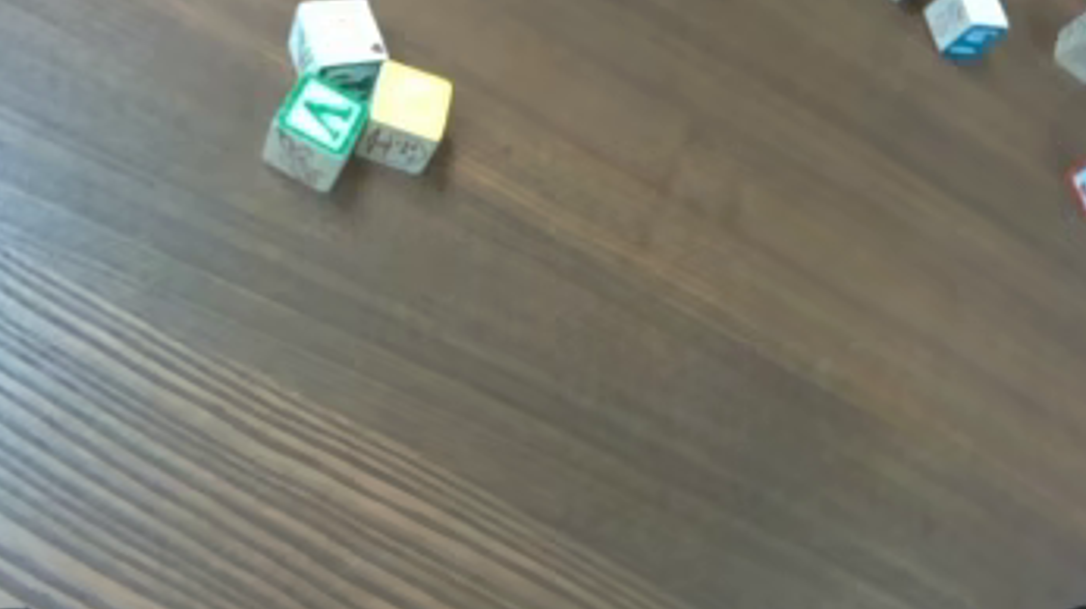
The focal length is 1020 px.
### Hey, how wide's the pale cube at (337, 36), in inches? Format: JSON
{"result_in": 1.5}

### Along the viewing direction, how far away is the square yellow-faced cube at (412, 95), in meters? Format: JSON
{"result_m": 0.414}

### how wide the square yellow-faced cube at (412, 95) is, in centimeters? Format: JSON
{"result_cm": 3.0}

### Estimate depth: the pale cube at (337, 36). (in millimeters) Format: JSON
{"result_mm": 410}

